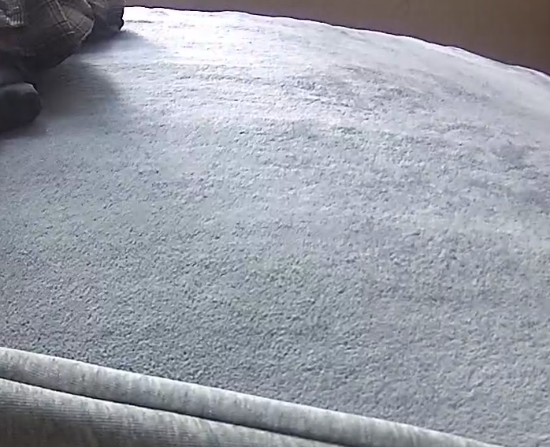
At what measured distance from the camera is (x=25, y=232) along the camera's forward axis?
0.777ft

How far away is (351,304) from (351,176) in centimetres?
12.3

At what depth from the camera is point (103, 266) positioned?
0.737ft

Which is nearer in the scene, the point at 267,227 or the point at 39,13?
the point at 267,227

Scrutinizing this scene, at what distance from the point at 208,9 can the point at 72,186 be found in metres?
1.20

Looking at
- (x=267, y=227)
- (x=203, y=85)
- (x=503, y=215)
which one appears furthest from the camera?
(x=203, y=85)

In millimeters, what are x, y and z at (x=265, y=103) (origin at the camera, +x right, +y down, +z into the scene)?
(-5, -87, 421)

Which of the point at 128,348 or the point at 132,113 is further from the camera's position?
the point at 132,113

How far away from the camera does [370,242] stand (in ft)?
0.91

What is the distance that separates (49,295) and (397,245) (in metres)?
0.16

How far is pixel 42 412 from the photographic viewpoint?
0.14 m

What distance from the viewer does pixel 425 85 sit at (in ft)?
1.84

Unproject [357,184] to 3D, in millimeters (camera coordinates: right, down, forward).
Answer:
(47, -23, 331)

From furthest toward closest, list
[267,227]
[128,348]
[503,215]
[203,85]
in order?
[203,85]
[503,215]
[267,227]
[128,348]

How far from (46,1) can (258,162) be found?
8.07 inches

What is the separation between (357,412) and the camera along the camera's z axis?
18.3 cm

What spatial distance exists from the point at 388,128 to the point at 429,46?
400 millimetres

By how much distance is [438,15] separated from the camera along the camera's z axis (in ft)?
4.70

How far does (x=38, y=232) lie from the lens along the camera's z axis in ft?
0.78

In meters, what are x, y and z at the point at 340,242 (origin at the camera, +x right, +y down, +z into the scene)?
(0.030, 0.008, 0.269)

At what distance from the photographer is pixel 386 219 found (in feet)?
0.99

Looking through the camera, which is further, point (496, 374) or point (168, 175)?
point (168, 175)

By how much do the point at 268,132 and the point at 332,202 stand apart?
3.38 inches
